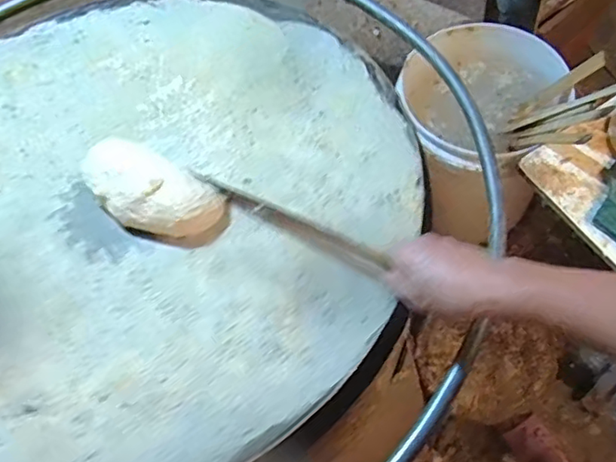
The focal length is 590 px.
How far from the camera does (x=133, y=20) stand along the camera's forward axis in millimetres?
831

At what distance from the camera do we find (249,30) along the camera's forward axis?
0.787 meters

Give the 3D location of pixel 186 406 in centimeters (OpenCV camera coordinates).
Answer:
(-10.6, 16.0, 57.1)

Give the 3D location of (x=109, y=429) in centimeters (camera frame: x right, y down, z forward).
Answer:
(-17.2, 17.7, 57.3)

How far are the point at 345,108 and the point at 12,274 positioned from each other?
1.281ft

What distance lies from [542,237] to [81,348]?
2.675ft

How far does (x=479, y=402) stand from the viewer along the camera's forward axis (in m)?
1.112

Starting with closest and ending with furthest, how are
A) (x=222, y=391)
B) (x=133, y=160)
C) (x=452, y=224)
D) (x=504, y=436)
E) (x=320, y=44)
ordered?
(x=222, y=391)
(x=133, y=160)
(x=320, y=44)
(x=452, y=224)
(x=504, y=436)

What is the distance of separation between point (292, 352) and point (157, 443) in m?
0.139

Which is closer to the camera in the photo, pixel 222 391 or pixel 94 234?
pixel 222 391

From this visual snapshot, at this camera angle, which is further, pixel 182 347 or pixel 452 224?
pixel 452 224

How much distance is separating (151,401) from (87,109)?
0.371 meters

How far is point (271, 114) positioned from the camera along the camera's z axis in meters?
0.711

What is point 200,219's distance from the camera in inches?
24.68

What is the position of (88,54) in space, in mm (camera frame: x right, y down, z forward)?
(-274, -228, 809)

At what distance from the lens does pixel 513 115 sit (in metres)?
0.979

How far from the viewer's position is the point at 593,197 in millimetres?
788

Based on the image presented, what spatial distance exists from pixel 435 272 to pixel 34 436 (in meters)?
0.387

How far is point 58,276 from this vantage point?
65.1 centimetres

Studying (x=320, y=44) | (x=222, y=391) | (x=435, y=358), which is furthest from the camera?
(x=435, y=358)

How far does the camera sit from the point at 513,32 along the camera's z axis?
3.156 ft

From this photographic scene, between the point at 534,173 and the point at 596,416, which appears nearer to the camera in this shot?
the point at 534,173

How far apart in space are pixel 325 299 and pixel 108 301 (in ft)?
0.706
